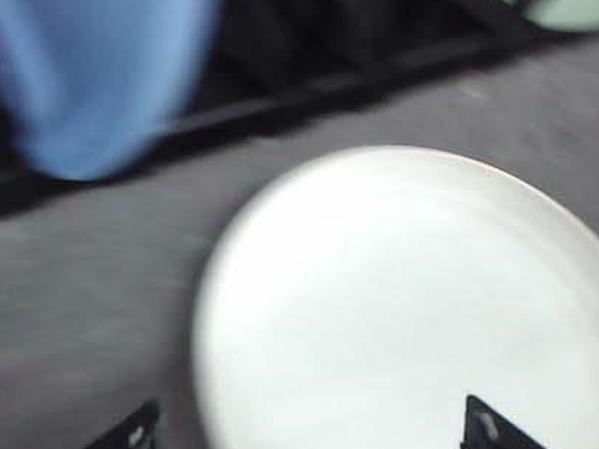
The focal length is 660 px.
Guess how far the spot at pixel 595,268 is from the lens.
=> 32.4 cm
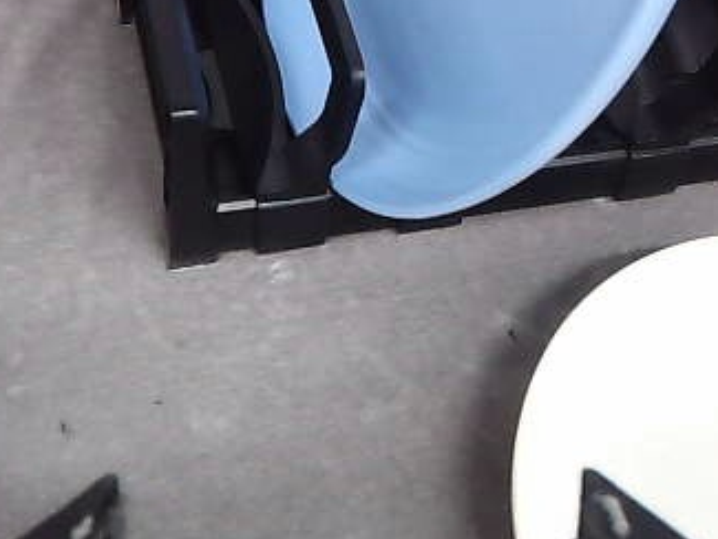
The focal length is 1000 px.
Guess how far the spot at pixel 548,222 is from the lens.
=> 36.6 cm
